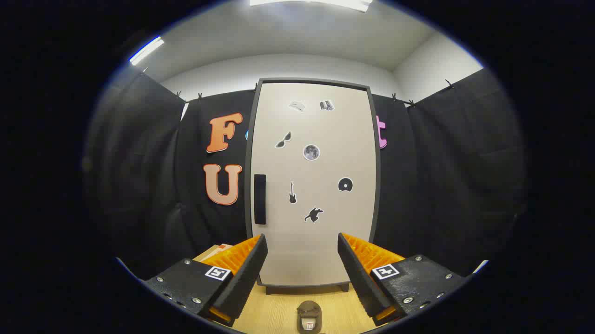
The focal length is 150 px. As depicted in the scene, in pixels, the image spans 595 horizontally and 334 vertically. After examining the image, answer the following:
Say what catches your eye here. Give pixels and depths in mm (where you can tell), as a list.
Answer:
- black cloth wall (139, 176)
- shoe cabinet (313, 186): 394 mm
- pale wooden floor (279, 311)
- dark vertical handle (260, 199): 378 mm
- small dark shoe (309, 317)

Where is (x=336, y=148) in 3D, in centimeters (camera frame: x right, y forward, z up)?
(9.3, 39.9, 7.6)

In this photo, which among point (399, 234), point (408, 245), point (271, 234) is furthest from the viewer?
point (399, 234)

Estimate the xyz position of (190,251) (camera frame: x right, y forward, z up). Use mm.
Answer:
(-842, 764, -683)

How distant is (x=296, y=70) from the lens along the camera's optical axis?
41.46 inches

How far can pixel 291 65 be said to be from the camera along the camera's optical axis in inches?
41.34

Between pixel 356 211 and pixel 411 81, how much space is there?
1552 mm

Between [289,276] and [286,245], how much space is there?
0.147 metres

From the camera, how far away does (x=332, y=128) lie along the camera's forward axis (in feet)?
1.310

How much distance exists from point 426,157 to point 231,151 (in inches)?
54.43

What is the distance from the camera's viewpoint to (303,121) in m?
0.397

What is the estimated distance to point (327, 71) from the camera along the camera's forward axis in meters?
1.081

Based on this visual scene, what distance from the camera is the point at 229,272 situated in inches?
2.62

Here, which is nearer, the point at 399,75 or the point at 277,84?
the point at 277,84

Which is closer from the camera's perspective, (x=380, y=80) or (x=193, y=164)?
(x=193, y=164)

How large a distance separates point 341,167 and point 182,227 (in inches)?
45.59

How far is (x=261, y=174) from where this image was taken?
1.284 ft

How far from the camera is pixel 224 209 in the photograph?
91.5cm
